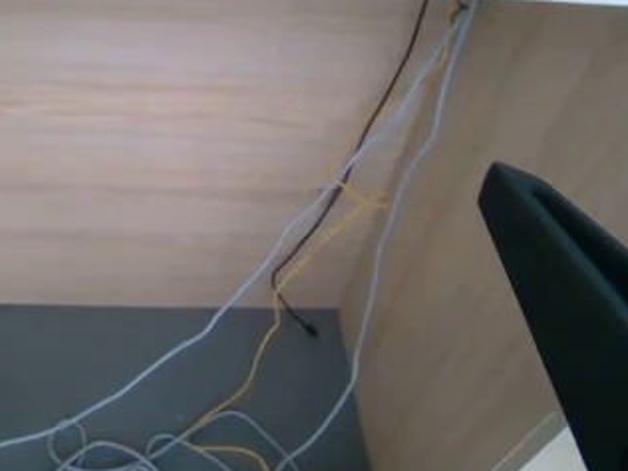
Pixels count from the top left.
In this image, the depth of the point at <199, 227> is roughly 114.3 centimetres.
Straight-line distance, the point at <62, 211> to the point at <199, 227>: 23.2 centimetres.
The camera depth at the point at <326, 428> is 121.6 centimetres.
The point at <452, 167> lies at roughly 93.8 centimetres from the camera.
